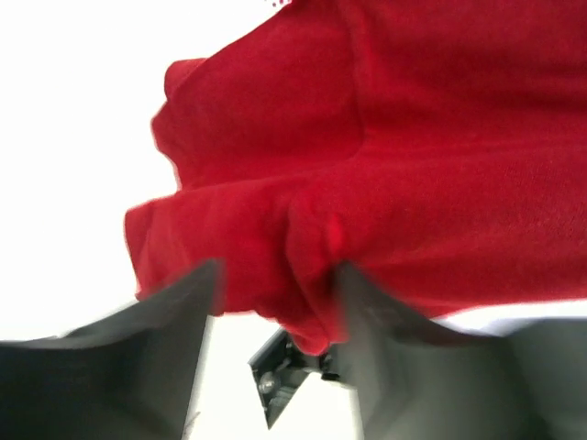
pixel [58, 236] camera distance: 11.2 inches
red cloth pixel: [312, 316]
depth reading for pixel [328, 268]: 5.2 inches
